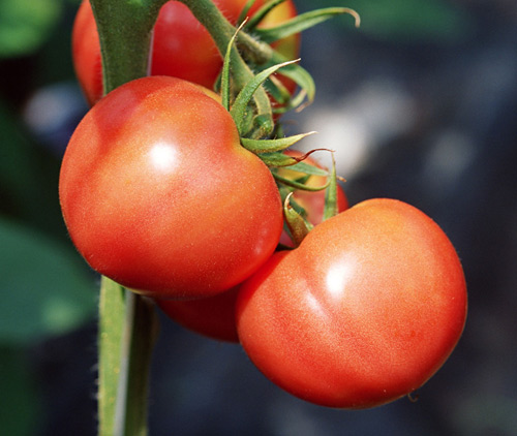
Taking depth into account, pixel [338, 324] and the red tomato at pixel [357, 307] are 0.3 inches apart.
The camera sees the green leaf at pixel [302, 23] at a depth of 14.1 inches.
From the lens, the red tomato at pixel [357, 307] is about 12.6 inches away.
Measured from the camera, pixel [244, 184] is 12.2 inches away.
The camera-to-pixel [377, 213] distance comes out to 13.1 inches.
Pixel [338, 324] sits 12.6 inches from the camera.
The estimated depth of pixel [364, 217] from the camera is 13.0 inches.
